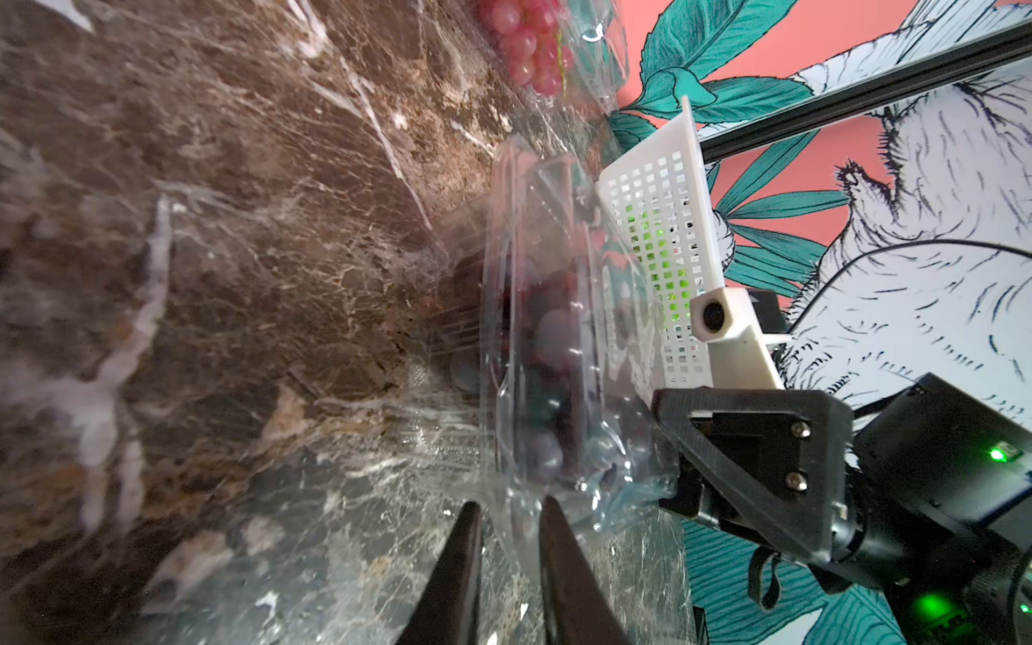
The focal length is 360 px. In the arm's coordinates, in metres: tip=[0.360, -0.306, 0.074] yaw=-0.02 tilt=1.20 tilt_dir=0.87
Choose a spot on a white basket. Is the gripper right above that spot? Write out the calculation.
White basket: pixel (653, 191)
Spot straight below the gripper: (366, 502)
Offset right in the image ≈ 0.249 m
Offset up in the image ≈ 0.245 m
Image right, in the arm's axes = (cos(yaw), sin(yaw)) = (cos(-0.02), sin(-0.02)) = (1.000, -0.020)
Image up, in the arm's axes = (-sin(yaw), cos(yaw)) = (0.020, 1.000)
Move = offset right × image right + offset up × image up = 0.249 × (1.000, -0.020) + 0.245 × (0.020, 1.000) = (0.254, 0.240) m
Target = tip + move = (0.360, -0.306) + (0.254, 0.240) = (0.614, -0.066) m
Length of the move = √(0.254² + 0.240²) = 0.349 m
Lined up (within 0.02 m)? 0.349 ≥ 0.02, so no
